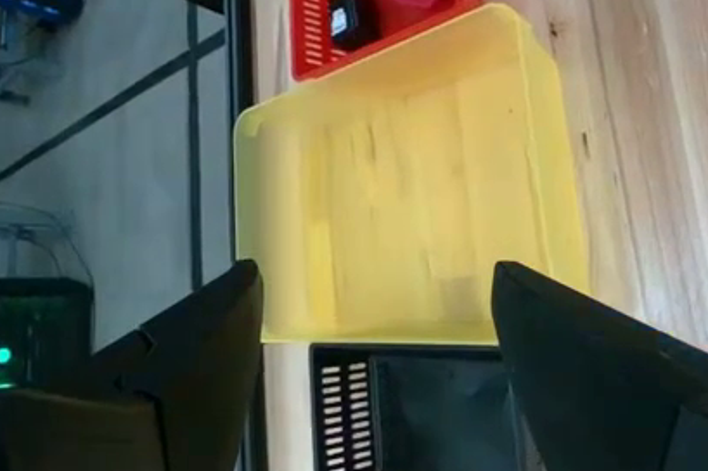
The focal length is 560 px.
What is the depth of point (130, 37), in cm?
269.3
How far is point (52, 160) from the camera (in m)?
3.23
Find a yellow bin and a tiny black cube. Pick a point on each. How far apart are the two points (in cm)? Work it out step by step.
Yellow bin: pixel (405, 186), depth ≈ 42.3 cm
Tiny black cube: pixel (355, 30), depth ≈ 43.3 cm
Offset across the image ≈ 12.6 cm
Depth offset = 43.3 - 42.3 = 1.0 cm
Straight-line distance = √(offset across the image² + depth offset²) = √(12.6² + 1.0²) = 12.6 cm
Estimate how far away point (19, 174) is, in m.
3.57
